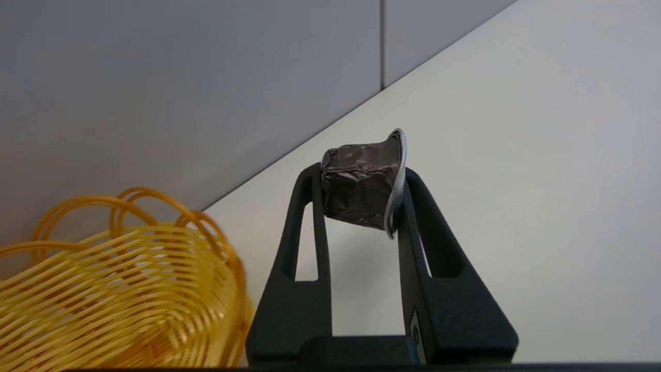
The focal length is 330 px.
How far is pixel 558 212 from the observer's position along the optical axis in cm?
17.6

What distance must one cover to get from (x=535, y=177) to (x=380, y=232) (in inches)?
3.76

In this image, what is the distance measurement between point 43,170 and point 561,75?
30.8cm

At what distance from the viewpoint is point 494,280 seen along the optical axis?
0.527ft

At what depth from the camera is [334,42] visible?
0.640ft

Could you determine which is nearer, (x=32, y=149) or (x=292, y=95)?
(x=32, y=149)

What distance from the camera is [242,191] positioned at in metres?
0.212

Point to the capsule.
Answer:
[361, 186]

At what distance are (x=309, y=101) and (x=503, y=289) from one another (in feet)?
0.495

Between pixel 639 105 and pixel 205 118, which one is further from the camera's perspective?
pixel 639 105

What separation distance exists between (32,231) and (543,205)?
0.252 meters

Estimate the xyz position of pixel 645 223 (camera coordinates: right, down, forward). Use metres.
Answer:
(0.157, 0.017, 0.167)

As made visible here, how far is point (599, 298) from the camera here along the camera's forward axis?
0.150m

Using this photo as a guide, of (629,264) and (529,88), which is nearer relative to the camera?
(629,264)

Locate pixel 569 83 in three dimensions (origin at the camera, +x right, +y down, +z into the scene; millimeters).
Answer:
(163, -75, 229)

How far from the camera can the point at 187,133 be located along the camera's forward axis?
0.556 ft

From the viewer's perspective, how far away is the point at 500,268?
164 mm

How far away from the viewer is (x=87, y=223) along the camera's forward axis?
0.160 meters
